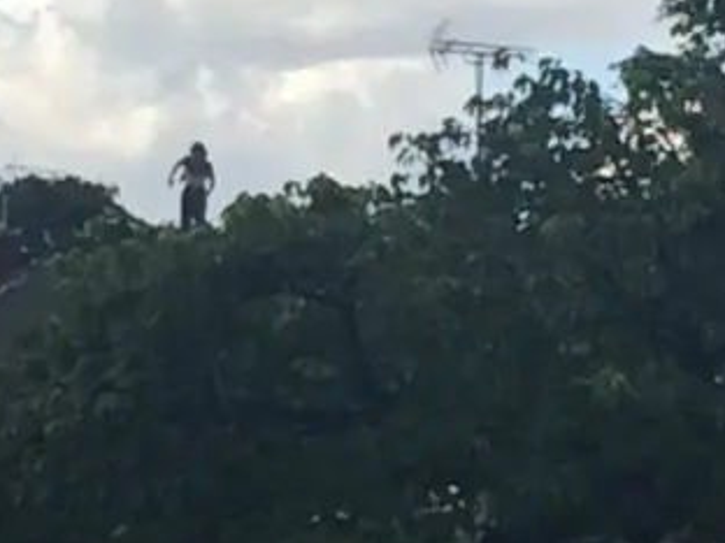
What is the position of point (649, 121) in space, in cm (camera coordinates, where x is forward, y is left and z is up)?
(2367, -201, 105)

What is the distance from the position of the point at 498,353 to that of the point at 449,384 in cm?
41

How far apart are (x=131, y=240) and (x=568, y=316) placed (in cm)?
337

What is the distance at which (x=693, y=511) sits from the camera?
75.2 feet

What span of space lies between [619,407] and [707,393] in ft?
2.53

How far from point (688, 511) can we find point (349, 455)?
7.69 ft

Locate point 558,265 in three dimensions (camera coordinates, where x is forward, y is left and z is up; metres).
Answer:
(22.90, -1.33, 0.04)

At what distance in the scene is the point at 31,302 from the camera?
6013 cm

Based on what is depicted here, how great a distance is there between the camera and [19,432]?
24327 mm

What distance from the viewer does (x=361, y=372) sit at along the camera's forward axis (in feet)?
76.7

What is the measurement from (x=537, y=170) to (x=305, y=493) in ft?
9.18

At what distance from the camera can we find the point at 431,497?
23144 millimetres

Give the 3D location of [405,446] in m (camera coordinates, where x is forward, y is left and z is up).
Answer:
(22.68, -0.29, -1.18)

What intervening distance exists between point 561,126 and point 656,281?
141 centimetres

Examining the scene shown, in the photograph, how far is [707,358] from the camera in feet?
76.2

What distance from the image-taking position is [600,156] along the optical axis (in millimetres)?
23489

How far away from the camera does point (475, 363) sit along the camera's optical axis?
2276cm

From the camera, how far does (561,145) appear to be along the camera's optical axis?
23588 mm
